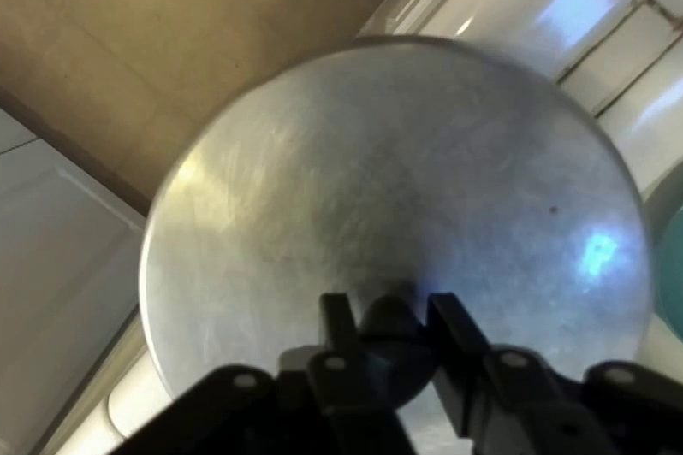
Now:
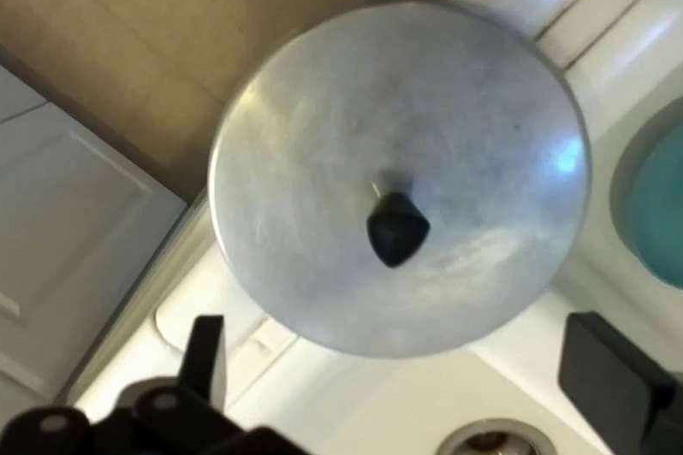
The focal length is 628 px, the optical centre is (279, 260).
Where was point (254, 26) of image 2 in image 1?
[251, 62]
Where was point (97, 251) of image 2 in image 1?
[80, 297]
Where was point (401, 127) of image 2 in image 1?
[392, 202]
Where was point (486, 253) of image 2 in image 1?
hidden
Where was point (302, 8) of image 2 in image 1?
[301, 45]
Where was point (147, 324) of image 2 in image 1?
[100, 411]
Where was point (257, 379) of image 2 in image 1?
out of view
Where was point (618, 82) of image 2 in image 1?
[660, 143]
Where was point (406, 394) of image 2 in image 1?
out of view
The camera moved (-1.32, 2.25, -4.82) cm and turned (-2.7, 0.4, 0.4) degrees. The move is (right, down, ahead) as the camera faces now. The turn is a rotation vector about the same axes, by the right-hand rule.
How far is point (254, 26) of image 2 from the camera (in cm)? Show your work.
Match in image 1: (251, 62)
Lens distortion: small
With the camera's turn undone = (251, 62) rotated by (2.7, -0.4, -0.4) degrees = (245, 29)
Parallax in x = 245 - 254 = -9 px, too small to triangulate
Depth ≈ 112.2 cm
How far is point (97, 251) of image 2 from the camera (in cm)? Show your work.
Match in image 1: (80, 297)
Lens distortion: small
With the camera's turn undone = (80, 297) rotated by (2.7, -0.4, -0.4) degrees = (76, 269)
Parallax in x = 76 - 97 = -21 px
Pixels from centre = 76 - 279 = -203 px
Depth = (focal length × move right - pixels from centre × move ahead) / parallax = (628 × (-1.32) - (-203) × (-4.82)) / (-21) = (-828.96 - 978.46) / (-21) = -1807.42 / (-21) = 86.1 cm
